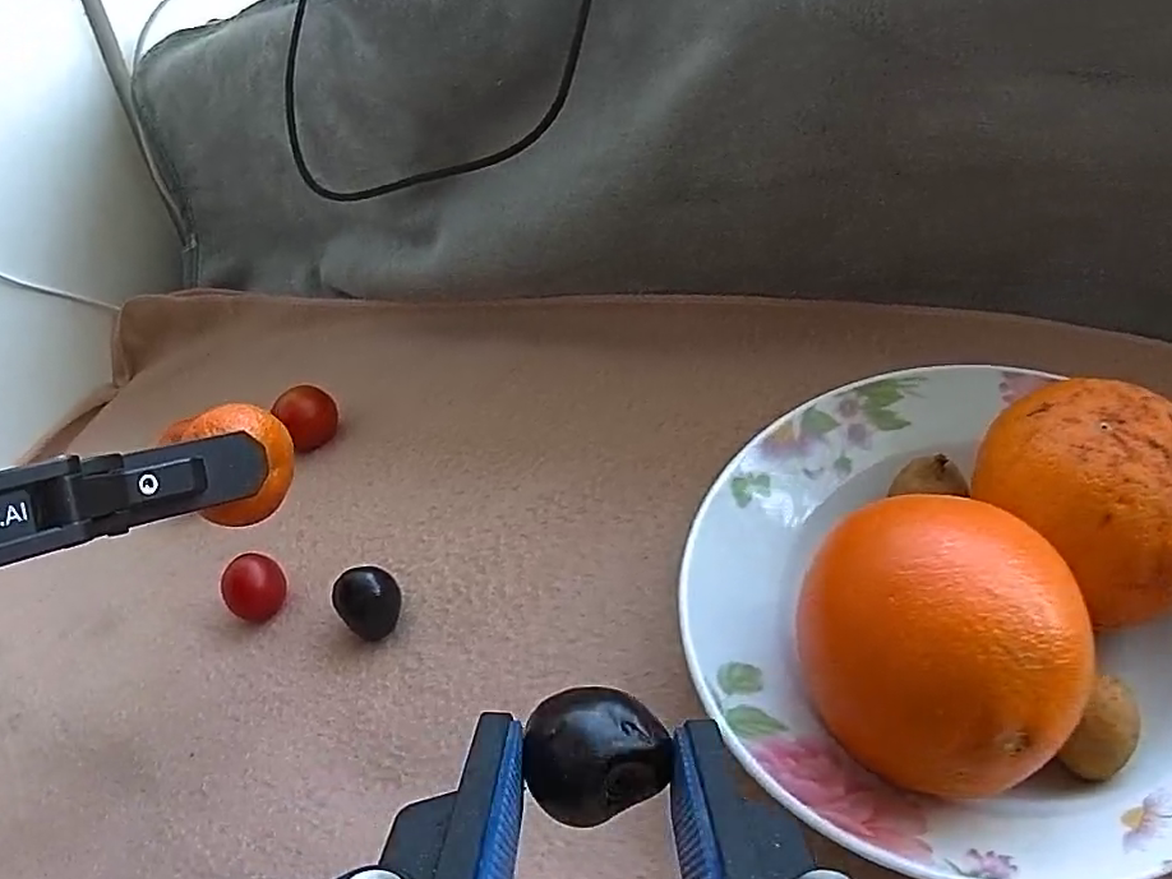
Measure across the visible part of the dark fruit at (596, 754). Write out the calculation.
Real size: about 2.0 cm
Endpoints: (562, 691), (625, 808)
Apparent size = sqrt((625 - 562)^2 + (808 - 691)^2) = 133 px
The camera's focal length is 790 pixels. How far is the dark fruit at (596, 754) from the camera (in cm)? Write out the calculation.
Depth = focal length * real size / apparent size = 790 * 2.0 / 133 = 11.9 cm
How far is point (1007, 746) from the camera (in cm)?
13.1
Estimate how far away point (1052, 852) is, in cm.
13.2
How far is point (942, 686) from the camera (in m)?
0.14
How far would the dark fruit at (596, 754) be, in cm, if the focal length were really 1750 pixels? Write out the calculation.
Depth = focal length * real size / apparent size = 1750 * 2.0 / 133 = 26.3 cm
